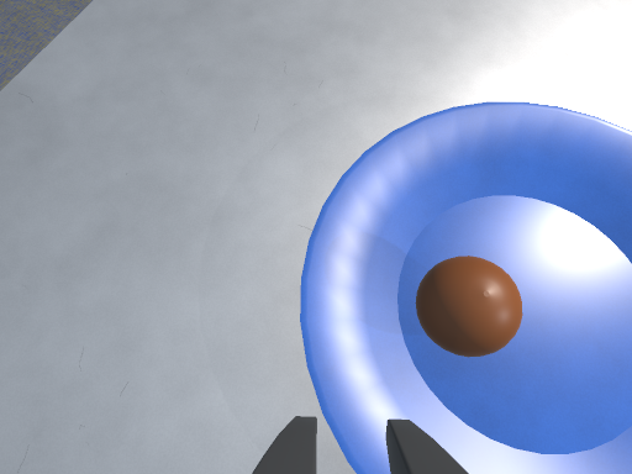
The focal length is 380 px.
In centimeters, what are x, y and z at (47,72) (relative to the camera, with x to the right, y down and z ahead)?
(-16.4, -10.1, 23.4)

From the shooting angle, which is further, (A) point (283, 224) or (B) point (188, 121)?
(B) point (188, 121)

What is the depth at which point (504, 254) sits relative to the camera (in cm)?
18.3

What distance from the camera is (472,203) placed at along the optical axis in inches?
7.61

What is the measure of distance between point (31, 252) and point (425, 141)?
0.204 m

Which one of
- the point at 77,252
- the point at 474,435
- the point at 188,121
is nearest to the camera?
the point at 474,435

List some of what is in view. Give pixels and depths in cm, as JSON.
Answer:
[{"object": "ball", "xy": [469, 306], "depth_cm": 13.6}, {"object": "plate", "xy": [510, 215], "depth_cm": 19.1}]

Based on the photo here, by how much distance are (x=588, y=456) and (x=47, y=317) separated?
239 mm

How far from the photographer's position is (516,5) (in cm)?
25.0

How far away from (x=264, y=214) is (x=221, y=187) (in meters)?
0.029

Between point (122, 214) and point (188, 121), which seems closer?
point (122, 214)

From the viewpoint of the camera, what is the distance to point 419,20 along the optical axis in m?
0.246

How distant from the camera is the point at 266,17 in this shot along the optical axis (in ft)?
0.817

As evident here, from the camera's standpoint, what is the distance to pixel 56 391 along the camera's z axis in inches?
6.57

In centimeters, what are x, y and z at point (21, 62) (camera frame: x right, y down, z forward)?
(-111.7, -66.3, 145.3)

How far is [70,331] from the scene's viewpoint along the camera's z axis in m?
0.176

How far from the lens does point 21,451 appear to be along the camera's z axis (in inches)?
6.25

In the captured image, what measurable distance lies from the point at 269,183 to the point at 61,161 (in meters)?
0.116
